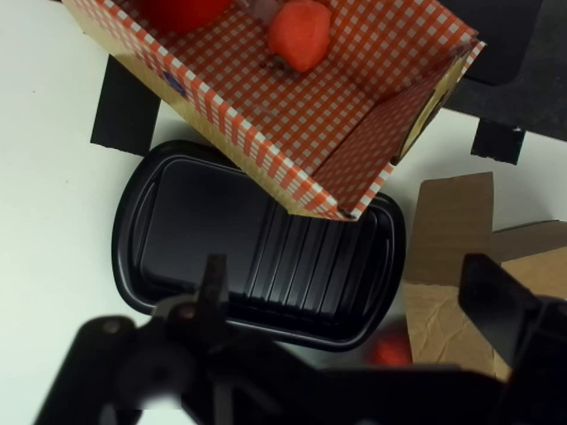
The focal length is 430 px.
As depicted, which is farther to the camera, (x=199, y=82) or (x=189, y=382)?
(x=199, y=82)

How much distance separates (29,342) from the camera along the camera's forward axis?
387mm

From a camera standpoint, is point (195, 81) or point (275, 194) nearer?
point (195, 81)

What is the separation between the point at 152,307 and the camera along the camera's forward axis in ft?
1.22

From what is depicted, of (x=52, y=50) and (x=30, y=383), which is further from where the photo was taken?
(x=30, y=383)

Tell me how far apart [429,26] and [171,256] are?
28.3 centimetres

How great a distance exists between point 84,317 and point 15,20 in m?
0.26

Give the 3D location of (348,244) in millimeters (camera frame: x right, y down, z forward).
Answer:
(61, 30, 419)

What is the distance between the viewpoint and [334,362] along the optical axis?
1.438ft

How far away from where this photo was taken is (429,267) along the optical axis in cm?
34.1

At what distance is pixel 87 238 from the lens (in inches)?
14.98

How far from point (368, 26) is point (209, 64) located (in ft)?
0.43

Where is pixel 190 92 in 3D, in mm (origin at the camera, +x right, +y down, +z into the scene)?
(-57, -73, 262)

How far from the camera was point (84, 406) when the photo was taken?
3.19 inches

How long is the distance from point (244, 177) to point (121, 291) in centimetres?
14.6

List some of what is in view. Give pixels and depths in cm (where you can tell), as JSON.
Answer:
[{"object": "checkered basket", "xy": [257, 126]}, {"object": "black baking tray", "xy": [209, 224], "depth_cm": 39.5}]

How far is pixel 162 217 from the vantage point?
386 mm

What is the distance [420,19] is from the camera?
1.066 feet
